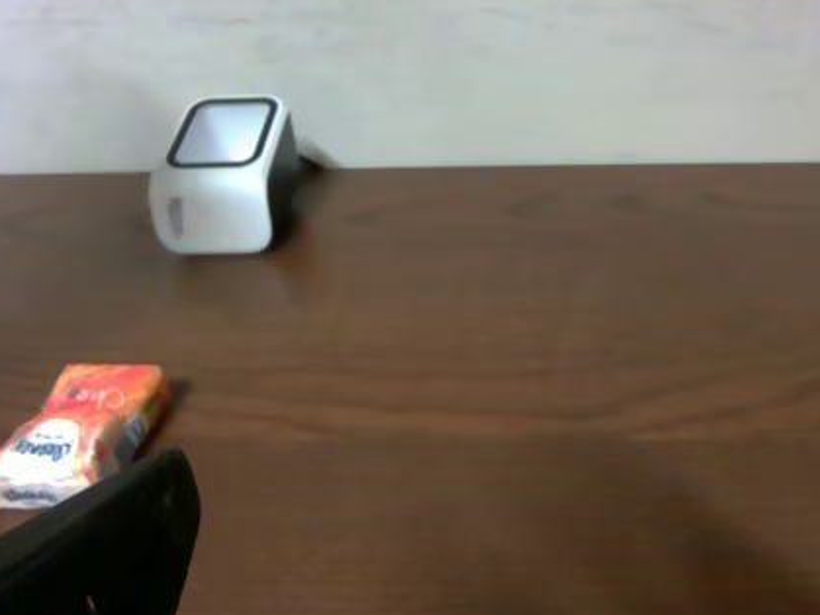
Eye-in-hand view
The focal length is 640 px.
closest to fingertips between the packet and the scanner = the packet
